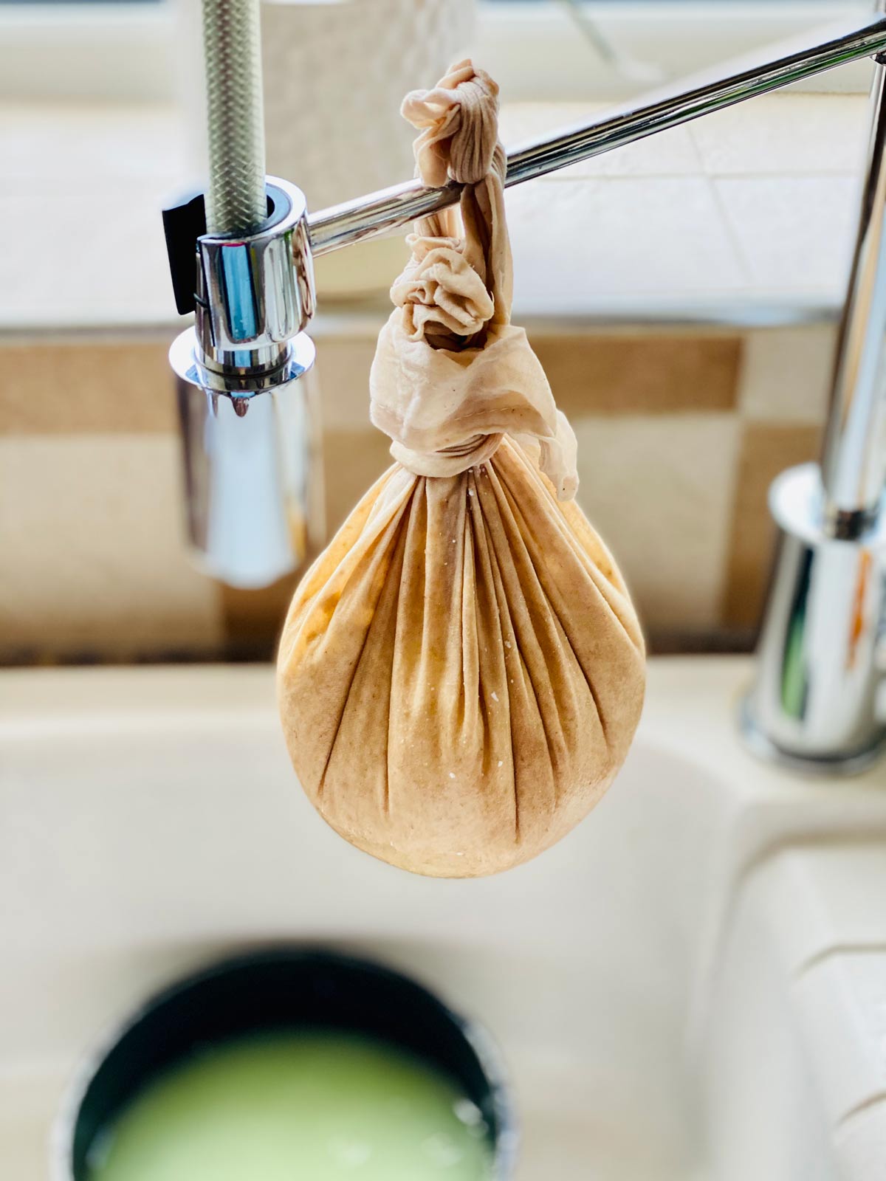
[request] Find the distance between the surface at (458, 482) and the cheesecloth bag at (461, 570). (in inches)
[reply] 1.1
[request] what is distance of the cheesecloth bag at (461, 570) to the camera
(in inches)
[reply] 22.4
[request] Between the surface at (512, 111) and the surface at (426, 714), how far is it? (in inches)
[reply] 9.9
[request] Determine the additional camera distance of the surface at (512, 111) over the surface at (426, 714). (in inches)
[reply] 5.0
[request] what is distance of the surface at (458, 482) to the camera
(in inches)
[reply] 22.1
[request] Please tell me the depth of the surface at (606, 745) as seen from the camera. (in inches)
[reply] 23.6
